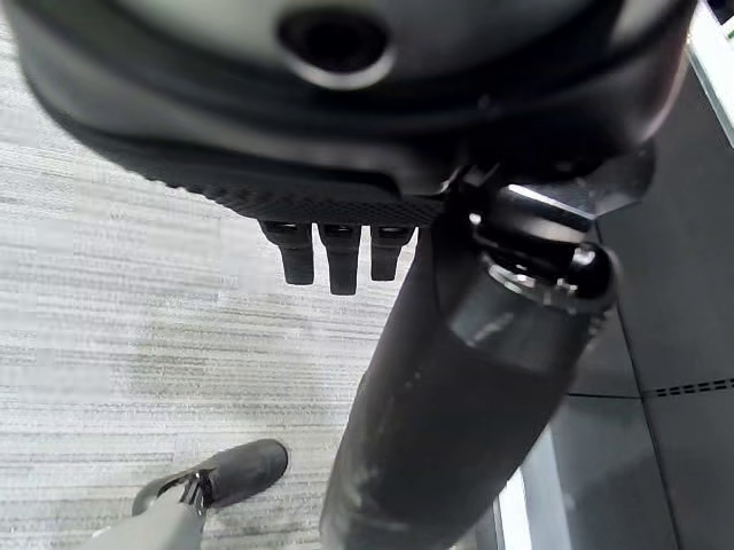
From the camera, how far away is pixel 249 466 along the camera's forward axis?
47.9 centimetres

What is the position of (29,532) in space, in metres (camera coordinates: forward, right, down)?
(0.436, -0.461, 0.318)

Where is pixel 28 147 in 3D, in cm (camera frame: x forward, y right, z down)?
(57.1, -59.4, -23.6)

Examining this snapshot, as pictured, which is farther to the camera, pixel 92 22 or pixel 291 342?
pixel 291 342

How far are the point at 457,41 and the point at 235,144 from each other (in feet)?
0.114

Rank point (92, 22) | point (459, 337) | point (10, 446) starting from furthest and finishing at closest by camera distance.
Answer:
1. point (10, 446)
2. point (459, 337)
3. point (92, 22)

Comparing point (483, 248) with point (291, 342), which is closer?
point (483, 248)

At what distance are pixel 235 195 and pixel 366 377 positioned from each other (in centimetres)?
5.2

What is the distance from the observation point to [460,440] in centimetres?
7.1

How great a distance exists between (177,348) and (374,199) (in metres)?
0.580

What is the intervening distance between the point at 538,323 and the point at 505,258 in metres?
0.013

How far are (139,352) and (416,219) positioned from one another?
0.598 metres

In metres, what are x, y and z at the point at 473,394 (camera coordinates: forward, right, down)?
(0.065, 0.017, 0.020)

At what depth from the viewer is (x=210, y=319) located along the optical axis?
1.858 feet

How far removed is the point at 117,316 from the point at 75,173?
0.871 feet

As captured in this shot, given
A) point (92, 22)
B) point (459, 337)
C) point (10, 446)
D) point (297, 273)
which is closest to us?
point (92, 22)

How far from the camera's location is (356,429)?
8.8cm

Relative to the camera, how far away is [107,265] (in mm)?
552

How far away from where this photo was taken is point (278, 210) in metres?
0.077

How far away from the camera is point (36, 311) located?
0.510 m

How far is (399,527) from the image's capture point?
0.084 m

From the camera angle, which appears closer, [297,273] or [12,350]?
[297,273]

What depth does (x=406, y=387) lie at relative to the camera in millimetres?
71
